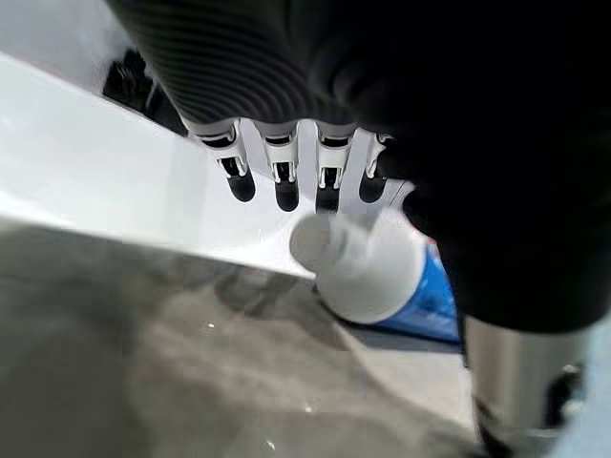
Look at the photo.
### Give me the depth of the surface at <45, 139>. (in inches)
Close to 11.8 in.

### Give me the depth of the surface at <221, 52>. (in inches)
Close to 2.5 in.

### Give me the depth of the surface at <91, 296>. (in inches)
Close to 3.7 in.

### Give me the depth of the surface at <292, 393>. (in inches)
Close to 4.0 in.

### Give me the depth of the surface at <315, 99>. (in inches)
Close to 3.1 in.

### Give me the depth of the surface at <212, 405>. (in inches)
Close to 3.2 in.

